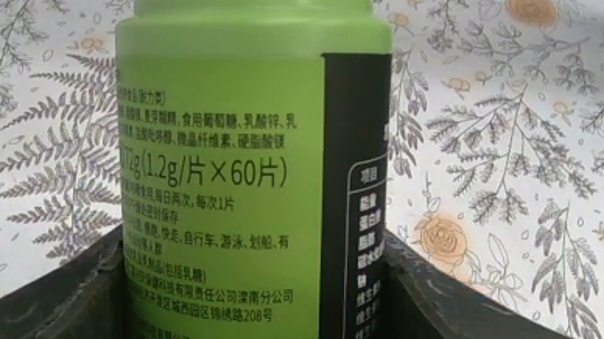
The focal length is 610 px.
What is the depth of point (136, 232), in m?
0.103
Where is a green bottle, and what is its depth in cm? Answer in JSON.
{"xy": [252, 48], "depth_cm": 8.8}
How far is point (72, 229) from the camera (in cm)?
32.7
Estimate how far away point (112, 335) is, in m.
0.108
